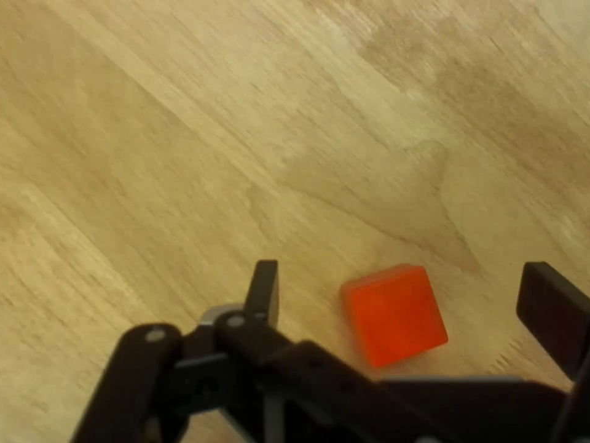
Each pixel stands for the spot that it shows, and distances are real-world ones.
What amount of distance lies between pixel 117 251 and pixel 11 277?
4.6 cm

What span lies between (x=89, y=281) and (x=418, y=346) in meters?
0.144

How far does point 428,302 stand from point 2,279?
7.16 inches

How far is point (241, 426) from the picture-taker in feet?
0.363

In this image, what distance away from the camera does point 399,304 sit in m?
0.177

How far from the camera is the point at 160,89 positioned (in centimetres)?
20.7

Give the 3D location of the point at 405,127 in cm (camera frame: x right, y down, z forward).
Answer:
(5.2, -4.4, 20.9)

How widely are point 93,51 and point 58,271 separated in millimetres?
99

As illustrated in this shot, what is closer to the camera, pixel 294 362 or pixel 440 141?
pixel 294 362

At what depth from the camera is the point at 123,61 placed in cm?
20.7

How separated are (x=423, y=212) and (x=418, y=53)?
7.5cm

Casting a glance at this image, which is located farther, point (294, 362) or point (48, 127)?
point (48, 127)

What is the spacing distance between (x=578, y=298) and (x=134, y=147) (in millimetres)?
181

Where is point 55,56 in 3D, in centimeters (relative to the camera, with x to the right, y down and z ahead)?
(-10.7, -7.4, 20.7)

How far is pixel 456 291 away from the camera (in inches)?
8.13

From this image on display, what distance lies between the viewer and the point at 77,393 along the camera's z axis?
20.1 cm

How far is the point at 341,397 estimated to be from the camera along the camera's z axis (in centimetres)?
8.2

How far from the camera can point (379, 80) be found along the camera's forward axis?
21.0cm

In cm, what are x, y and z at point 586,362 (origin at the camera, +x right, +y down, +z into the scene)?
(5.9, 2.9, 8.9)

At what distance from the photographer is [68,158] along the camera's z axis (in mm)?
205

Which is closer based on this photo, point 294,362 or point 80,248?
point 294,362
